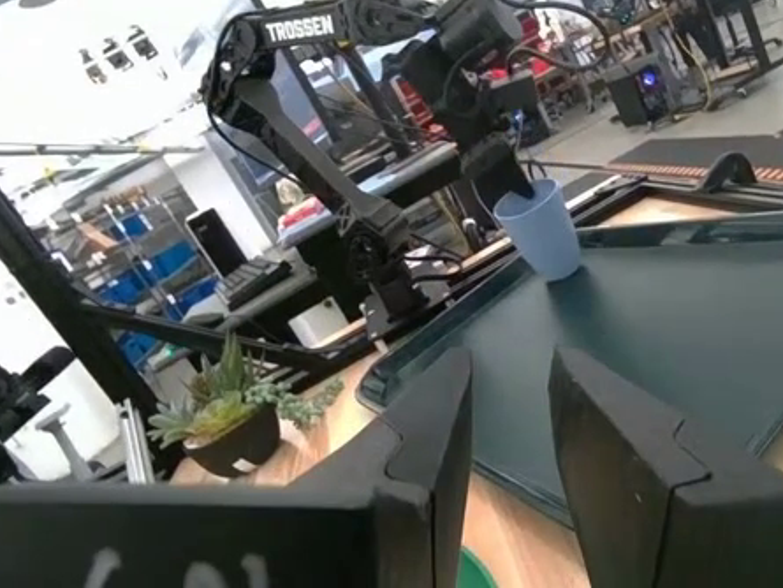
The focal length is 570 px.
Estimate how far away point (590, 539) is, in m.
0.09
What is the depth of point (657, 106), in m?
4.07
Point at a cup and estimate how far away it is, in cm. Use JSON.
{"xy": [534, 219], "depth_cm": 62.8}
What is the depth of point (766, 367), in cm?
38.3
